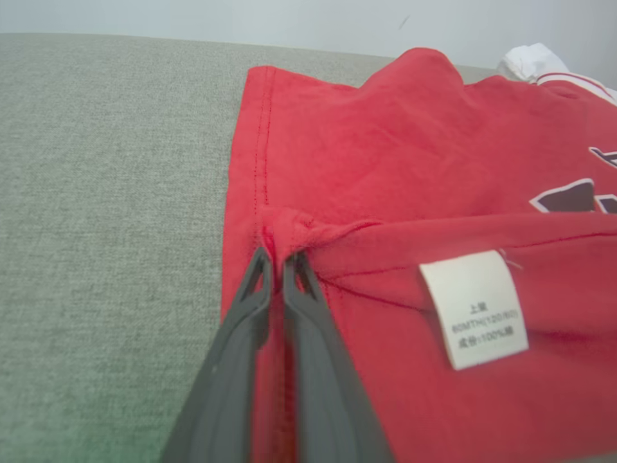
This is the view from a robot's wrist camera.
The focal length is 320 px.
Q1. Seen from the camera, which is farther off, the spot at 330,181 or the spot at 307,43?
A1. the spot at 307,43

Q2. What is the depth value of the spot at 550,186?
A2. 6.7 inches.

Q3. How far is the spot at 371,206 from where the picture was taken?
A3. Somewhere near 5.5 inches.

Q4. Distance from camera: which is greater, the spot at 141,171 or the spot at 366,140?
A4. The farther one is the spot at 366,140.

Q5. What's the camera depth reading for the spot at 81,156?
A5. 5.3 inches.

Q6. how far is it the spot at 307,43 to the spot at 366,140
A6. Somewhere around 15.1 inches.

